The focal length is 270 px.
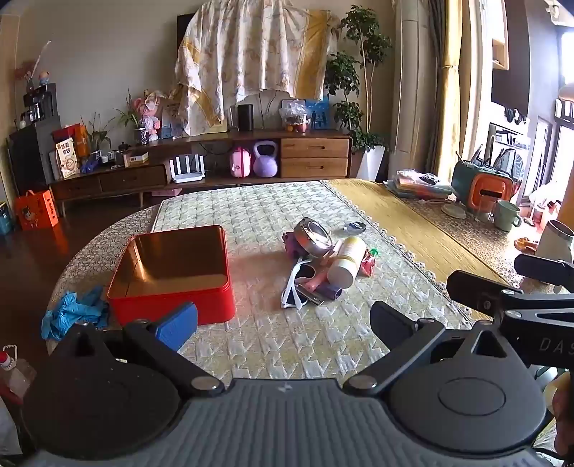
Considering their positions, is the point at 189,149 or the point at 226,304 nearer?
the point at 226,304

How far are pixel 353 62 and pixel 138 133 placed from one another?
168.1cm

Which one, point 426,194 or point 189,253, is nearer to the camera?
point 189,253

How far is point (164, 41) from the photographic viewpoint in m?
1.491

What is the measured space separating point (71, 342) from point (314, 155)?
1894mm

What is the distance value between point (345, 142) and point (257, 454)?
1.967m

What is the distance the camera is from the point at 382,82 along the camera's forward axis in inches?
67.88

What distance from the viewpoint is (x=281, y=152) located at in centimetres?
179.9

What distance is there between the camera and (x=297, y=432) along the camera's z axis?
4.4 cm

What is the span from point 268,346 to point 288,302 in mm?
82

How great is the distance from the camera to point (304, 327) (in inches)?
13.96

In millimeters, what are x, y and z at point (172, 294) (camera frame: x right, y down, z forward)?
(-144, 71, 319)

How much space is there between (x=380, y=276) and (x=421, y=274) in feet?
0.280

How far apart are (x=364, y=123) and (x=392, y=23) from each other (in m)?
0.904

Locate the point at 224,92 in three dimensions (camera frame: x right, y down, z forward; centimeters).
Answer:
(-43.8, -107.3, 172.4)

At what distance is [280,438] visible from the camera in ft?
0.137

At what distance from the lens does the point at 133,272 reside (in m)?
0.438

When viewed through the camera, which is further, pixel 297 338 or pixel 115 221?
pixel 115 221

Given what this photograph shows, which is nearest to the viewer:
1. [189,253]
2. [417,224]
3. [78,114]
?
[189,253]

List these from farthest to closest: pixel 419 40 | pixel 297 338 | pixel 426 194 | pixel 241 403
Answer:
pixel 419 40 > pixel 426 194 > pixel 297 338 > pixel 241 403

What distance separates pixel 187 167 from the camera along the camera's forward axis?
191.3cm

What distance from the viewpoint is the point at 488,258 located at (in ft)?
1.606

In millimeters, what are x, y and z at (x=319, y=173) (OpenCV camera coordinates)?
(258, -477, 1894)
